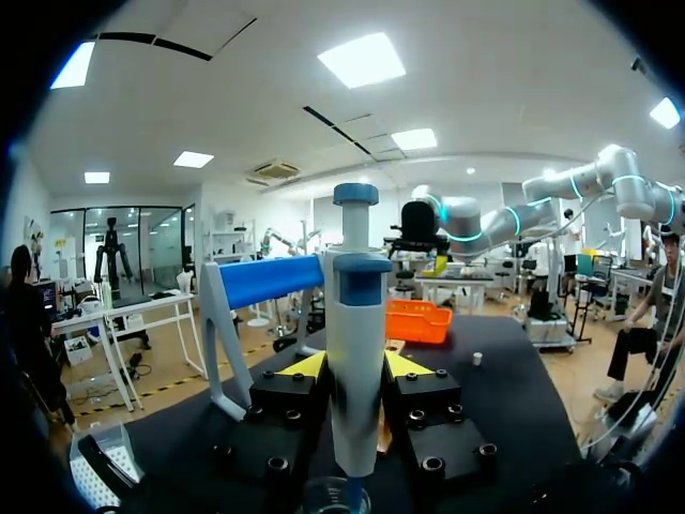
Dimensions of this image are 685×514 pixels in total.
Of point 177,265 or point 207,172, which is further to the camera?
point 177,265

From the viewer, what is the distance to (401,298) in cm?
369.2

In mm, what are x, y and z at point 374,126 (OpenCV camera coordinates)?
(278, -1887, 2612)

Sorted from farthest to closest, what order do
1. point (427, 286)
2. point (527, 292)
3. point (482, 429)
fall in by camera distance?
point (527, 292) > point (427, 286) > point (482, 429)

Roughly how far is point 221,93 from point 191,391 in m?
2.711

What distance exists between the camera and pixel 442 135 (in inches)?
107.48

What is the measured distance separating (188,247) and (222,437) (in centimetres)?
575.4

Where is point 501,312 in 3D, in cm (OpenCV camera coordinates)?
(229.7, 68.5, 294.2)

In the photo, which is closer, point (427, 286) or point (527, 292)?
point (427, 286)

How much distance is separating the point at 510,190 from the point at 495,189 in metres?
0.393

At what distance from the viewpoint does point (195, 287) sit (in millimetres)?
4381

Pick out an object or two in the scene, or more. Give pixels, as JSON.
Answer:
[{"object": "beaker", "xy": [336, 498]}, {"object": "pipette", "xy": [356, 354]}]

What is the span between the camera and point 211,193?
4051 mm

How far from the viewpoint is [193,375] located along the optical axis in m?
1.486

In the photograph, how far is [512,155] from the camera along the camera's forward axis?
2830 millimetres

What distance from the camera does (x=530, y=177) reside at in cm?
352.5

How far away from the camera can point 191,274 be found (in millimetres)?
1424

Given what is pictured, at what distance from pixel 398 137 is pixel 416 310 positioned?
9.615 ft
